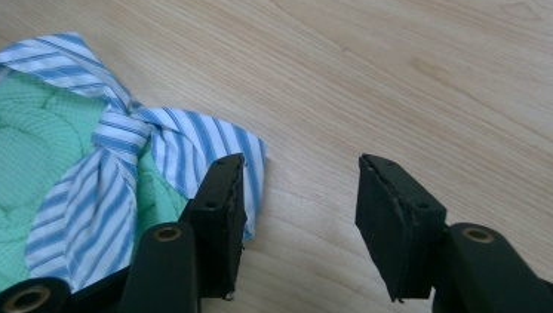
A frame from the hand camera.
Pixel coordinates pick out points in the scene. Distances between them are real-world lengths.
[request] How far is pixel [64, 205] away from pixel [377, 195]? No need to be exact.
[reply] Roughly 135 millimetres in a straight line.
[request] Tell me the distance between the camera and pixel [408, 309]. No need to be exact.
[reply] I'd estimate 135 millimetres.
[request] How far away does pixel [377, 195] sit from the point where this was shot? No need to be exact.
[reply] I'd estimate 85 millimetres.
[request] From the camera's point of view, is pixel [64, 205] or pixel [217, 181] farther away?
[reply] Pixel [64, 205] lies farther out.
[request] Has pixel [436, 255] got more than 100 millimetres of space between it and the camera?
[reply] No.
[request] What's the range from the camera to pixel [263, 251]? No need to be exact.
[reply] Roughly 145 millimetres.
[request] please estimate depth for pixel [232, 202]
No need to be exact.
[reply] 80 millimetres or so.
